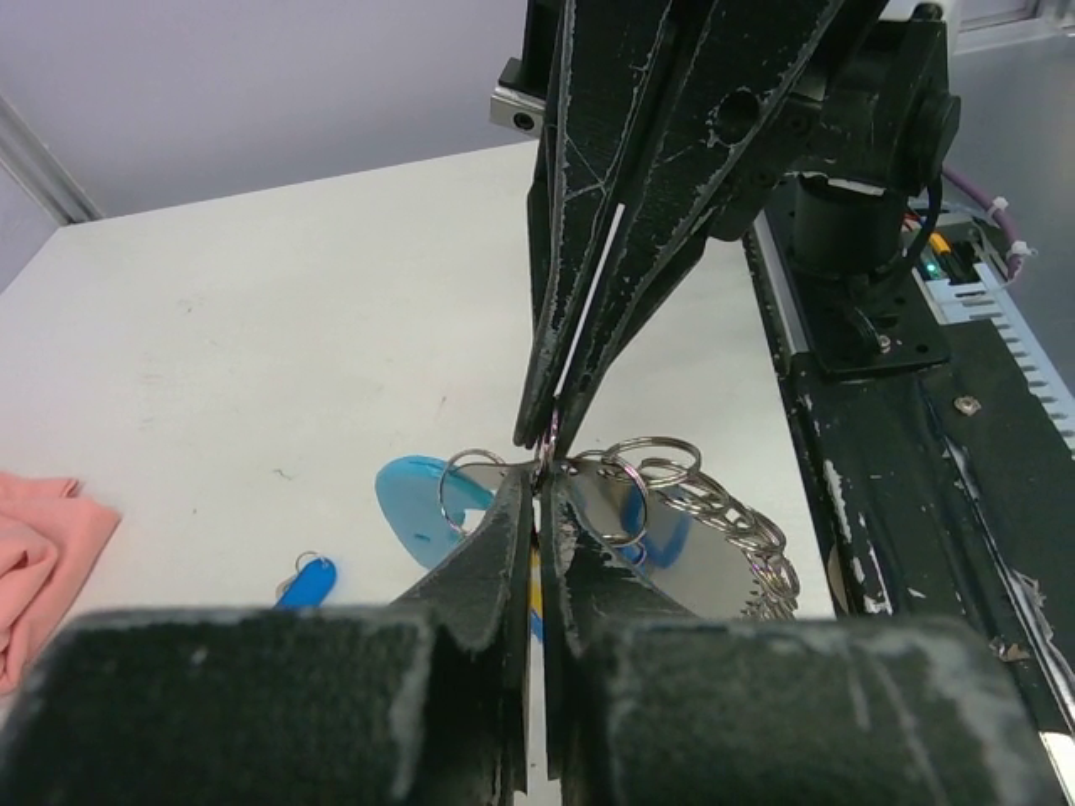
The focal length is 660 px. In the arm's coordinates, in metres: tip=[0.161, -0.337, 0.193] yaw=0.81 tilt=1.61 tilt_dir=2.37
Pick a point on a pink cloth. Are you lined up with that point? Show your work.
Pink cloth: pixel (54, 529)
Going straight down, the gripper lands at: (642, 717)
Error right in the picture ≈ -0.338 m
Error up in the picture ≈ 0.120 m
Picture right, in the arm's axes = (cos(yaw), sin(yaw)) = (cos(0.81), sin(0.81)) = (0.689, 0.724)
Picture up, in the arm's axes = (-sin(yaw), cos(yaw)) = (-0.724, 0.689)
Move = error right × picture right + error up × picture up = -0.338 × (0.689, 0.724) + 0.120 × (-0.724, 0.689) = (-0.320, -0.162) m
Target = tip + move = (0.161, -0.337) + (-0.320, -0.162) = (-0.159, -0.499) m
Distance to move = √((-0.320)² + (-0.162)²) = 0.359 m
Lined up (within 0.02 m)? 0.359 ≥ 0.02, so no
